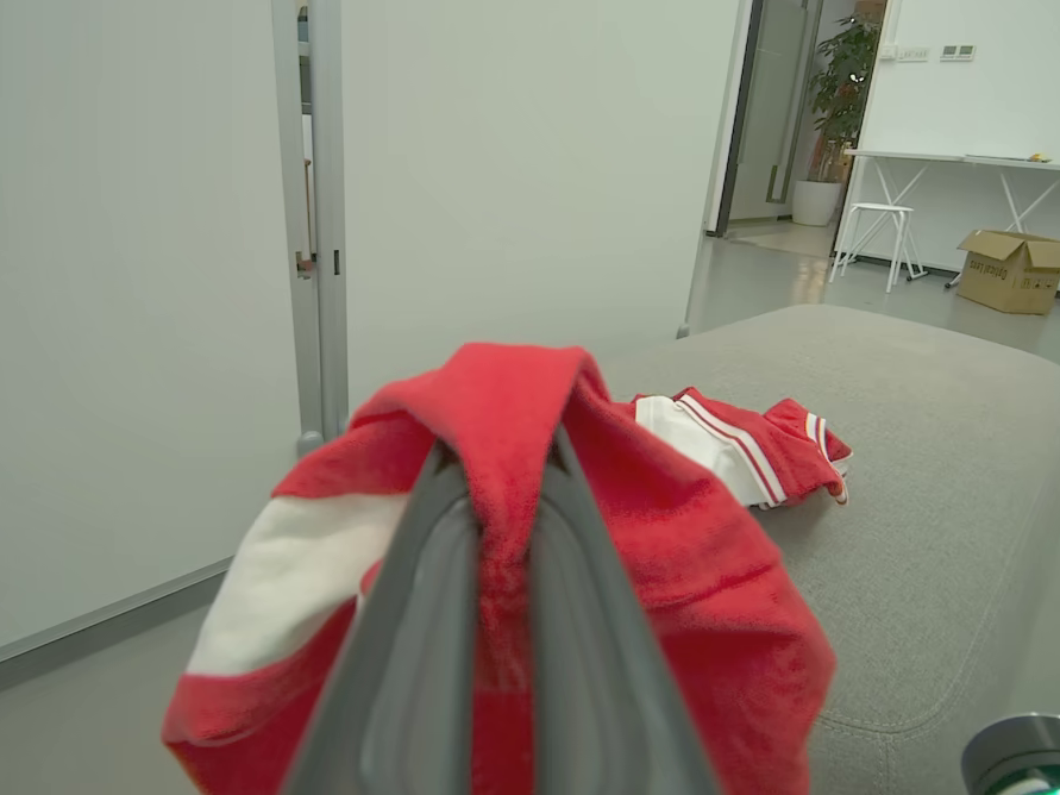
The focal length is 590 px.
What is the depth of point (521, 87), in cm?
93.5
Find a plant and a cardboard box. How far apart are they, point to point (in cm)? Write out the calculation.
Plant: at (840, 83), depth ≈ 429.0 cm
Cardboard box: at (1014, 262), depth ≈ 254.3 cm
Difference across the image ≈ 163.5 cm
Depth difference = 429.0 − 254.3 = 174.7 cm
Straight-line distance = √(difference across the image² + depth difference²) = √(163.5² + 174.7²) = 239.3 cm
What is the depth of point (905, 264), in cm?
330.9
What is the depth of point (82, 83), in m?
0.57
